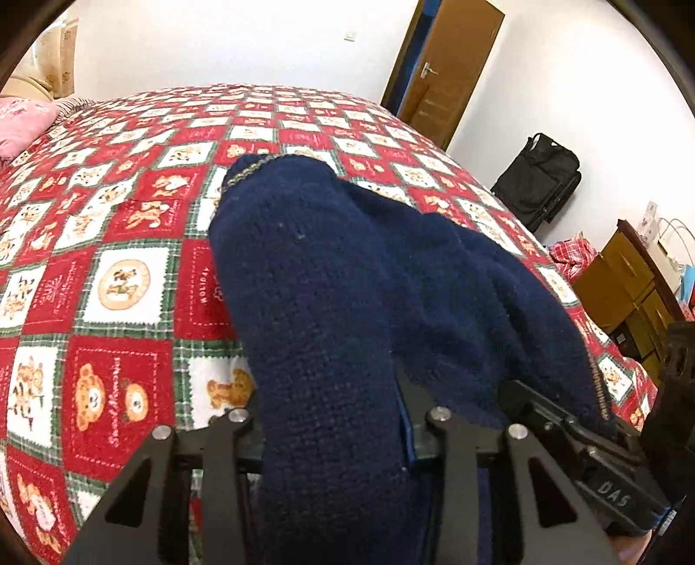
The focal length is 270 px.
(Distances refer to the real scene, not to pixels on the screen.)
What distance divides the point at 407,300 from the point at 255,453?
103 millimetres

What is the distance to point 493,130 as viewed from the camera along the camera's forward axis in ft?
5.83

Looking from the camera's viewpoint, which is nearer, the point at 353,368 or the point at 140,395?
the point at 353,368

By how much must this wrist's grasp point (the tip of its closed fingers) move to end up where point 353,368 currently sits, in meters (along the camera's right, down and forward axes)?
(0.005, -0.012, -0.047)

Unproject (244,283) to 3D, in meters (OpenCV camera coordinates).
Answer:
(-0.040, -0.005, 0.106)

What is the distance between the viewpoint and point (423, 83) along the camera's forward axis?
1554 mm

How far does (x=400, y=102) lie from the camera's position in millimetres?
1838

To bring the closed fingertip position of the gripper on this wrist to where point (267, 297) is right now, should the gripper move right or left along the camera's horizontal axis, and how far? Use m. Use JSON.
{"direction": "left", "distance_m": 0.027}

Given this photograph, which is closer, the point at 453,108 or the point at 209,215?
the point at 209,215

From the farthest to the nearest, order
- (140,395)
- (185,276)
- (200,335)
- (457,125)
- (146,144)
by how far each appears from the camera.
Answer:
(457,125) > (146,144) > (185,276) > (200,335) > (140,395)

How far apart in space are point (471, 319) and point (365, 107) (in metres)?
0.88

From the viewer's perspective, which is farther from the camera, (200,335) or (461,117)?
(461,117)

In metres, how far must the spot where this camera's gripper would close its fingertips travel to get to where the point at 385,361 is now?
0.04

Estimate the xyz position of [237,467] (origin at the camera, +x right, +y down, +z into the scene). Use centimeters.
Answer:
(-2.7, 4.5, 5.6)

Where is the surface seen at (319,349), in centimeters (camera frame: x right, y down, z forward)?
(-0.7, 1.7, 8.5)

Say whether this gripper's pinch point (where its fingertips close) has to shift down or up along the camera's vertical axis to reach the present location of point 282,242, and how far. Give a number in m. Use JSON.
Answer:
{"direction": "up", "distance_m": 0.058}

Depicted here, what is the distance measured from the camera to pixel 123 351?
130mm

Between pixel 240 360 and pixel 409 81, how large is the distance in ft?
8.13

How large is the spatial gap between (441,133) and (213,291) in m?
2.24

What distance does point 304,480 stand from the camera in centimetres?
6.1

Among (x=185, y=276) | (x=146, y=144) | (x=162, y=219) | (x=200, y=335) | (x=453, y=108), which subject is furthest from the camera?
(x=453, y=108)

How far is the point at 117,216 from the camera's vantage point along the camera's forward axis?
203mm

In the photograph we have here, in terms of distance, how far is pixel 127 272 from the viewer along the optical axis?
16.7 centimetres

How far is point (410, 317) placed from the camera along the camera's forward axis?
0.434ft

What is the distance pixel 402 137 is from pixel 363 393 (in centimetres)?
71.0

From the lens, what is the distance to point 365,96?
70.33 inches

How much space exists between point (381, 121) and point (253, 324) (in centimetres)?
78.2
